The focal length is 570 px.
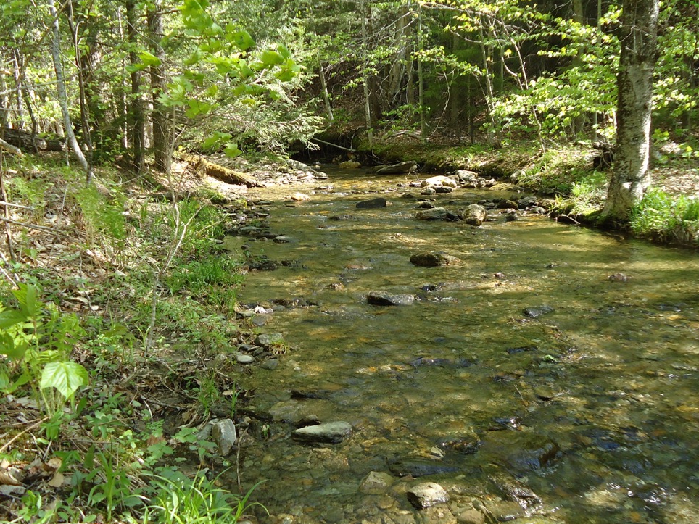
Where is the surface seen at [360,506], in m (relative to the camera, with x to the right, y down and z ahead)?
(0.07, 1.41, 3.24)

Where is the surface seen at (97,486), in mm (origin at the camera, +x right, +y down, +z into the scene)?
(-1250, 1119, 2862)

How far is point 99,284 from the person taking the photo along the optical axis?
18.9 feet

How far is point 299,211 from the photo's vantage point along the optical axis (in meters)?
14.0

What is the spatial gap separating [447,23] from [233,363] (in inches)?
896

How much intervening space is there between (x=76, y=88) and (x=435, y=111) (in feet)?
66.6

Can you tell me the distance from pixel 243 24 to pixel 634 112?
8.47 metres

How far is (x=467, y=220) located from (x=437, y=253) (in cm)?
339

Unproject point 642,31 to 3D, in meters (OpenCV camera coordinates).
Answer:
(4.82, -3.79, 9.20)

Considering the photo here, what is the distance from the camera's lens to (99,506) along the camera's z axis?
2.81 metres

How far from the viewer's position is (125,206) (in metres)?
9.62

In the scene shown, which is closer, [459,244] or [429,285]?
[429,285]

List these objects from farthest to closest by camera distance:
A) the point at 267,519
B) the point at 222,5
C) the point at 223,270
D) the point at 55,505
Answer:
the point at 222,5 > the point at 223,270 > the point at 267,519 > the point at 55,505

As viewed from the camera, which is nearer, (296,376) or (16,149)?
(16,149)

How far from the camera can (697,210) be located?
8841 mm

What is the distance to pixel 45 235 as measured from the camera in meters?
6.77

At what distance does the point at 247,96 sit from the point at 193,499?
6.97ft

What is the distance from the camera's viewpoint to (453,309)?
6.64 meters

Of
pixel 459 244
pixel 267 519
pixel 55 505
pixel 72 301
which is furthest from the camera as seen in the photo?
pixel 459 244

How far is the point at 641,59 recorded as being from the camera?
30.5 feet

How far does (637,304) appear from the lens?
21.5 ft

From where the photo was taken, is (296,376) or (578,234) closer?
(296,376)

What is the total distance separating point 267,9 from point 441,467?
13092mm
